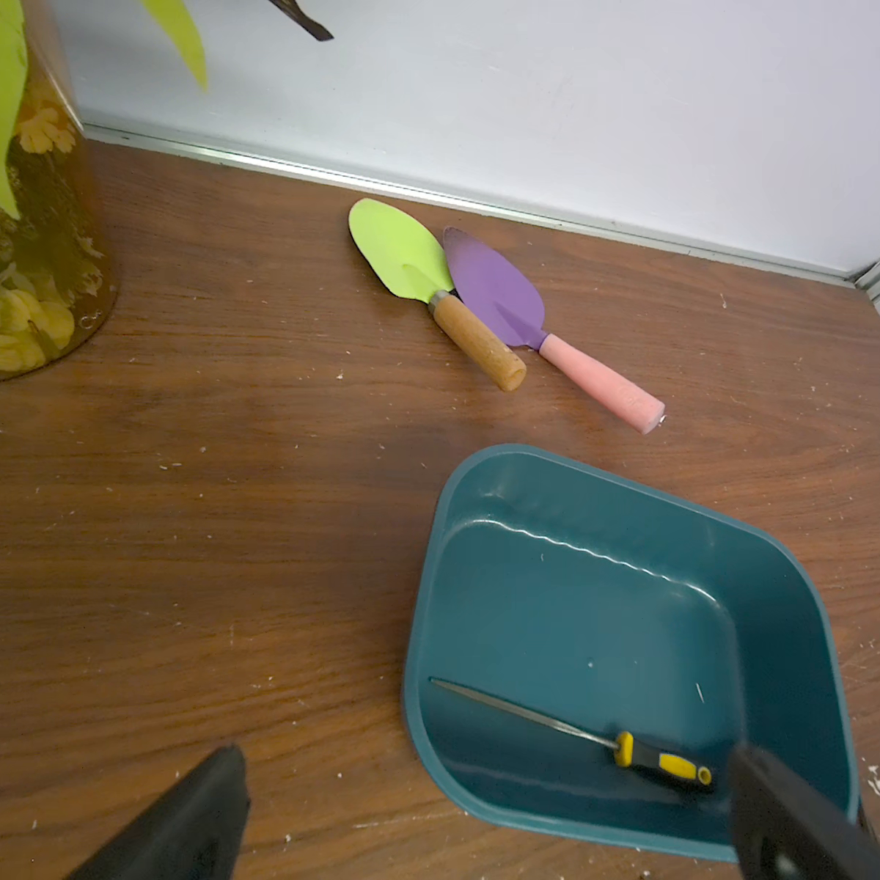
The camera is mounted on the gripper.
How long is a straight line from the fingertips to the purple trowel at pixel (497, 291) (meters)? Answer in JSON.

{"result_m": 0.356}

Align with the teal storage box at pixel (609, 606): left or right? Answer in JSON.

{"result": "right"}

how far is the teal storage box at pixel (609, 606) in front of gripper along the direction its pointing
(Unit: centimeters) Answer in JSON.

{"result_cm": 18.6}

